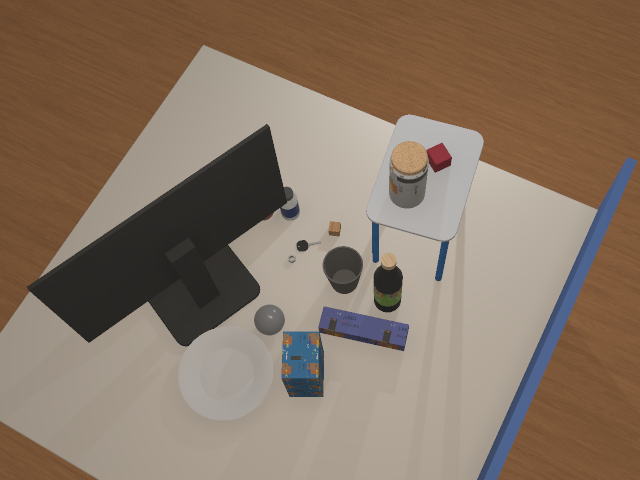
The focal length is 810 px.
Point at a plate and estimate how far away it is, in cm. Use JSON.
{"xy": [225, 373], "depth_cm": 173.5}
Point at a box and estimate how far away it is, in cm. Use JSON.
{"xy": [303, 364], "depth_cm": 157.4}
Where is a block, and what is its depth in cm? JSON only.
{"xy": [439, 157], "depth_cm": 158.2}
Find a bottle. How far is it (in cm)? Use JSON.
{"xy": [290, 206], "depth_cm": 181.1}
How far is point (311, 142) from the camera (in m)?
1.956
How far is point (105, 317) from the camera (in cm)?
159.8
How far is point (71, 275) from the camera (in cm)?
140.3
